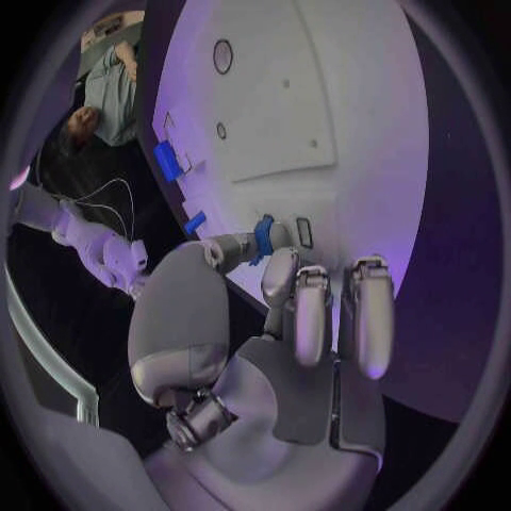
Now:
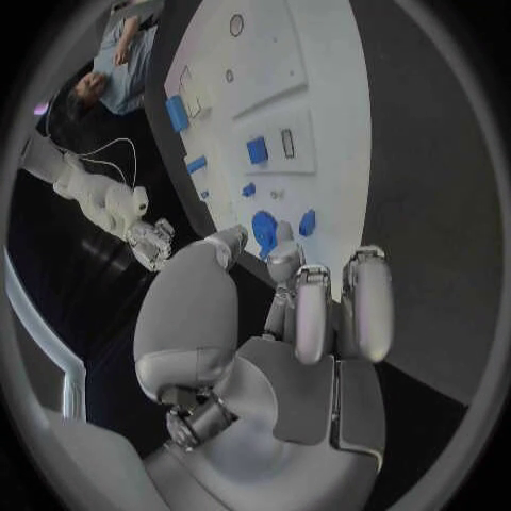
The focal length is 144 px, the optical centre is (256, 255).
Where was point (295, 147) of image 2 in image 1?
[315, 239]
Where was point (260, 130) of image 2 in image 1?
[269, 207]
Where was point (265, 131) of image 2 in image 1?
[276, 210]
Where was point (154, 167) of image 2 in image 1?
[155, 203]
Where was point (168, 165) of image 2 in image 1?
[168, 201]
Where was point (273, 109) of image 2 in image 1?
[285, 183]
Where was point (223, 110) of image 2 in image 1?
[219, 169]
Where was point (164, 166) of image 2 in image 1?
[164, 201]
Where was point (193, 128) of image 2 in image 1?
[188, 178]
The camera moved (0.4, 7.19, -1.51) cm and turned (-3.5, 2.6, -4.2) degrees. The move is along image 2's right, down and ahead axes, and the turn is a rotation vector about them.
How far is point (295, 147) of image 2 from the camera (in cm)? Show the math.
In image 1: (315, 239)
Lens distortion: too large to triangulate
Depth: about 12.5 cm
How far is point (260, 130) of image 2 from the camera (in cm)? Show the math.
In image 1: (269, 207)
Lens distortion: too large to triangulate
Depth: about 14.0 cm
